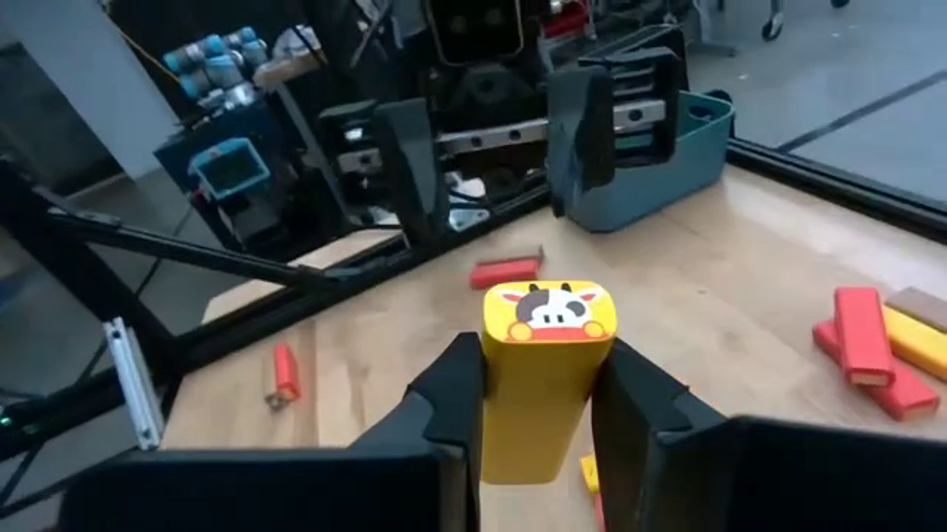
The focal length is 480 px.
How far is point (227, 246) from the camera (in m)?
2.679
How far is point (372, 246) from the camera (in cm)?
66.8
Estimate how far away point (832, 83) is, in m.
2.403
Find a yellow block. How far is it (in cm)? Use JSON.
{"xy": [551, 322], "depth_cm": 8.9}
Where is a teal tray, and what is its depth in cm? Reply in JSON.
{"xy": [648, 186], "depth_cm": 51.8}
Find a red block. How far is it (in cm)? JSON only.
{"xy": [866, 361], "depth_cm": 29.2}
